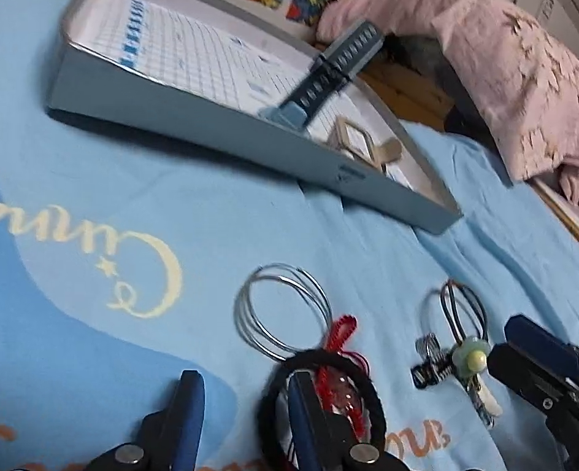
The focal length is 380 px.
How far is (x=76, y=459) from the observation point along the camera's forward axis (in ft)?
0.222

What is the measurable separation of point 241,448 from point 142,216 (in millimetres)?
101

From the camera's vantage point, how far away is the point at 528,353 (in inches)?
6.91

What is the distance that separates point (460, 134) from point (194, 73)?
0.610 meters

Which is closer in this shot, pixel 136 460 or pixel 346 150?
pixel 136 460

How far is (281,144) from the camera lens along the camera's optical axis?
0.209 metres

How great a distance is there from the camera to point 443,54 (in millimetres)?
650

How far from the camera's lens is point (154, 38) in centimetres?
24.9

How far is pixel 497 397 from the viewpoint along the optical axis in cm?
18.1

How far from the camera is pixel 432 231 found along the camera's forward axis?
0.331 meters

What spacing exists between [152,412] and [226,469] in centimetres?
2.8

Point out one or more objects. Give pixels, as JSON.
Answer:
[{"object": "black braided bracelet", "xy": [375, 412]}]

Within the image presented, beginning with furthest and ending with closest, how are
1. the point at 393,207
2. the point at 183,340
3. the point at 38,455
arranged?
the point at 393,207
the point at 183,340
the point at 38,455

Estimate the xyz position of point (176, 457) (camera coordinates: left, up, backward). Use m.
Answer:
(0.024, -0.049, -0.071)

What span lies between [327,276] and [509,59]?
0.634m

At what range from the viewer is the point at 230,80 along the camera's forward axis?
0.900ft

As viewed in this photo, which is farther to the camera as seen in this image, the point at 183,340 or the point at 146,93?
the point at 146,93

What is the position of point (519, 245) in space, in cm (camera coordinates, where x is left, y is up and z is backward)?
(-25.5, -0.3, -36.3)
